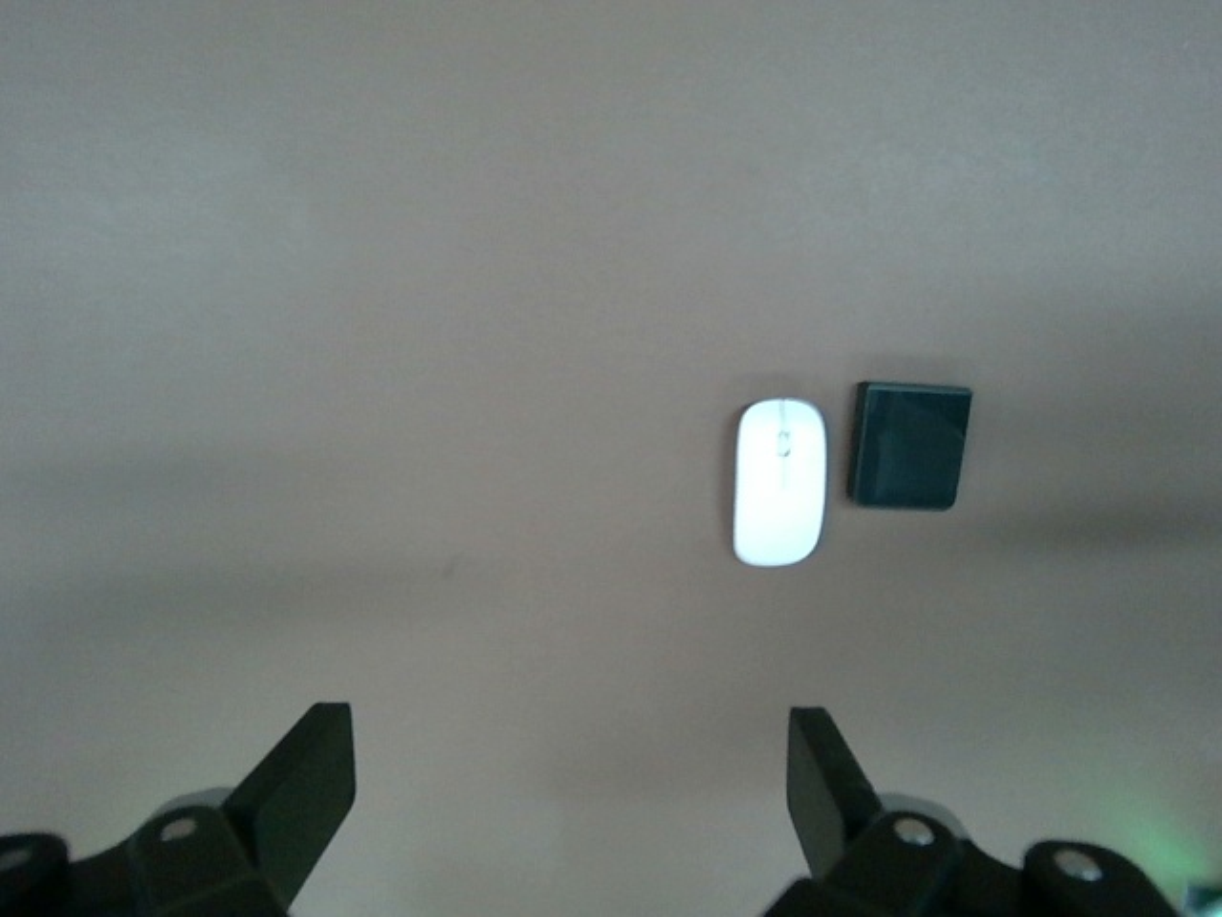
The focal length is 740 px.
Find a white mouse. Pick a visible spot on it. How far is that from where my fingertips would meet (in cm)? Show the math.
Where the fingertips would meet: at (570, 746), depth ≈ 16.4 cm
White mouse: at (783, 434), depth ≈ 47.3 cm
Ahead = object depth - fingertip depth = 47.3 - 16.4 = 30.9 cm
Right of the fingertips ≈ 11.7 cm
Down from the fingertips ≈ -8.3 cm
Total distance = √(ahead² + right² + down²) = √(30.9² + 11.7² + (-8.3)²) = 34.1 cm
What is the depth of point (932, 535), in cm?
51.4
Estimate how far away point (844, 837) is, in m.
0.11
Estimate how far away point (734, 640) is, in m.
0.52
